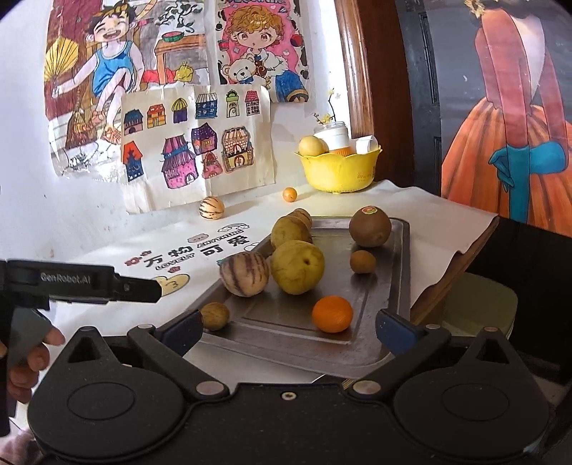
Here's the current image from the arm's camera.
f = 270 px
In camera coordinates, the tray near 402,258 has a depth of 0.282 m.
Comparing how far the striped melon near 211,208 and the striped fruit near 244,273 are from the camera, the nearer is the striped fruit.
In camera coordinates, the point at 284,448 has a depth of 0.038 m.
The scene depth at the small orange near 289,194 is 0.588 m.
The distance between the lens and the yellow pear near 297,267 is 0.248 m.
The camera sees the point at 252,226 at a depth of 0.489 m.
